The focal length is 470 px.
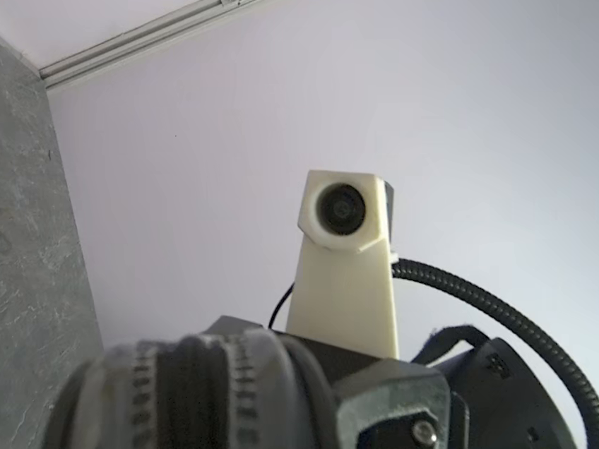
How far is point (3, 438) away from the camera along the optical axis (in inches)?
16.10

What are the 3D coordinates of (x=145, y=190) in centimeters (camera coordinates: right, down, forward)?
(-25.5, -5.2, 75.9)

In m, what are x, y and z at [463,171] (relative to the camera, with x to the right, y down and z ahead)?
(0.238, -0.084, 0.815)

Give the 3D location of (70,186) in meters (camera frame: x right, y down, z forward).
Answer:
(-0.384, -0.056, 0.742)

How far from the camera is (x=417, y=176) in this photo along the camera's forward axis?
80.8 centimetres

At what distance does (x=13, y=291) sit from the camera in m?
0.478

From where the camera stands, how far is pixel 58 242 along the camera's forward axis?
24.69 inches

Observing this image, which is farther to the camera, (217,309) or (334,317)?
(217,309)

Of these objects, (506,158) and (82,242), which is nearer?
(82,242)

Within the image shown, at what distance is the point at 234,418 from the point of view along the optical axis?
71 mm

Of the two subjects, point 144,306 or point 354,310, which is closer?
point 354,310

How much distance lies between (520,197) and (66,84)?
0.751 metres

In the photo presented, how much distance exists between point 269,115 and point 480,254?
366mm

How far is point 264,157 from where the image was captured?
0.786 metres

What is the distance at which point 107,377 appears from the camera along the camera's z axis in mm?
70

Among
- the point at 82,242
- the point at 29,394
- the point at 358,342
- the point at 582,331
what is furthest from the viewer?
the point at 582,331

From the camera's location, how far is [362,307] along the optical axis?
194mm

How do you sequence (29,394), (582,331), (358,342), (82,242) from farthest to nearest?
(582,331), (82,242), (29,394), (358,342)

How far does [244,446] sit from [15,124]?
65.1 centimetres

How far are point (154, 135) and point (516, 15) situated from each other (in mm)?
616

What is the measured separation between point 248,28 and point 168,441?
818 millimetres

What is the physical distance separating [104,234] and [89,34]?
0.324 m

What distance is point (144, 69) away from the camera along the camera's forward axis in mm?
780
